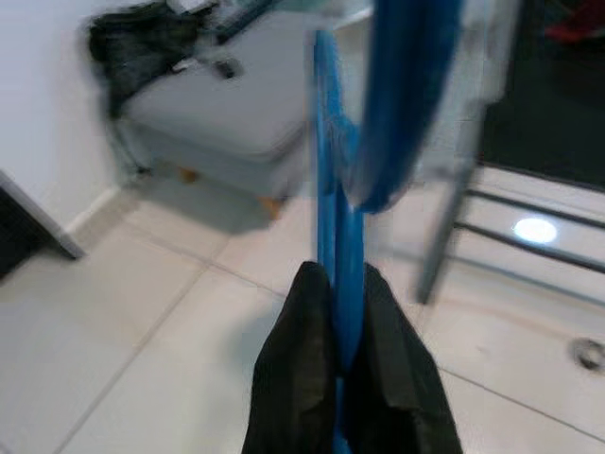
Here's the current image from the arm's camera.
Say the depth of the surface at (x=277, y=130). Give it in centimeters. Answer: 77.6 centimeters
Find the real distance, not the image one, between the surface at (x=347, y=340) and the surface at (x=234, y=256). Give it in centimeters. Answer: 93.0 centimeters
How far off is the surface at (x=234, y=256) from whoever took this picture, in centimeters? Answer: 97.9 centimeters
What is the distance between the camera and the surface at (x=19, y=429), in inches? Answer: 30.7 inches
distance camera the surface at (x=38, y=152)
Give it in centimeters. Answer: 85.4 centimeters
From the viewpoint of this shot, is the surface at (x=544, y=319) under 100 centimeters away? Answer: yes
